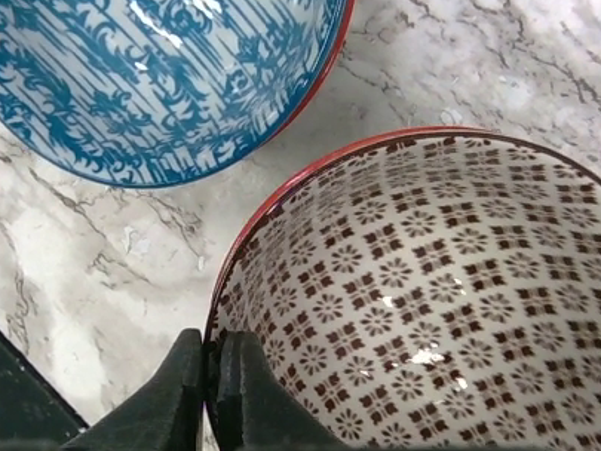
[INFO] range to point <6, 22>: 17.2 cm
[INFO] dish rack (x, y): Can't see any dish rack
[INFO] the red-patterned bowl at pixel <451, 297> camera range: 18.9 cm
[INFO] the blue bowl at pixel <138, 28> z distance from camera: 19.4 cm
